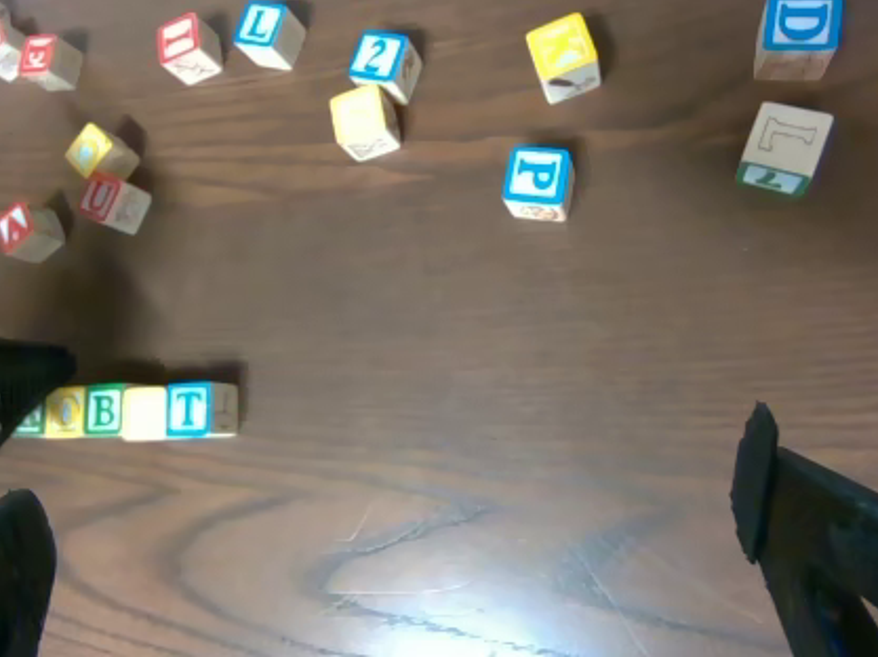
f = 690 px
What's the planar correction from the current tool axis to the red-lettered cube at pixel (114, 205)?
17.2 cm to the left / 7.0 cm down.
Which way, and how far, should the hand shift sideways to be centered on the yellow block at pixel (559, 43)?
9.2 cm to the right.
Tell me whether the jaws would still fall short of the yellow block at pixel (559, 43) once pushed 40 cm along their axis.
No.
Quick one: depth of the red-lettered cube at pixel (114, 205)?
About 44.0 cm.
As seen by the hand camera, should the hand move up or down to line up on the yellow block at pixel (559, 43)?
Up.
